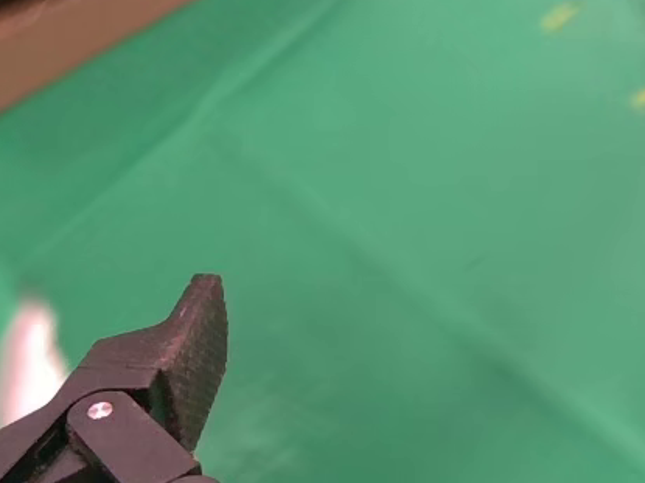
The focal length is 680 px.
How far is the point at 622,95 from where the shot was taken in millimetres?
346

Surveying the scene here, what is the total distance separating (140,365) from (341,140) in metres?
0.22

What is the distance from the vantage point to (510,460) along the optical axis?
0.930 ft

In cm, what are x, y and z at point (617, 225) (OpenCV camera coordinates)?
(14.7, -0.8, 32.1)

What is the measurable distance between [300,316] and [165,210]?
7.7 cm

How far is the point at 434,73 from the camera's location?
34.2 cm

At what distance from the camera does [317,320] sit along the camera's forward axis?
0.30 metres

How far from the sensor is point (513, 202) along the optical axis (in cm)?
32.2

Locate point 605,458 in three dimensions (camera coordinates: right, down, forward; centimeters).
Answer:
(12.6, 9.7, 28.5)

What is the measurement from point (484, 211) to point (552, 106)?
73mm

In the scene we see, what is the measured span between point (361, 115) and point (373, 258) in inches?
2.89

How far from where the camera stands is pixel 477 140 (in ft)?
1.09

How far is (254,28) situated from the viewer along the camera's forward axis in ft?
1.13

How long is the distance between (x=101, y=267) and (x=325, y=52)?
0.15 metres

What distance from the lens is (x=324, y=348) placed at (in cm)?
29.5

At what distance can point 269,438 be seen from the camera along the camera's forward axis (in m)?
0.28

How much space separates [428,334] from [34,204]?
7.16 inches

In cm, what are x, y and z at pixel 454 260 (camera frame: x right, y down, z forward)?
(6.2, 0.9, 31.1)
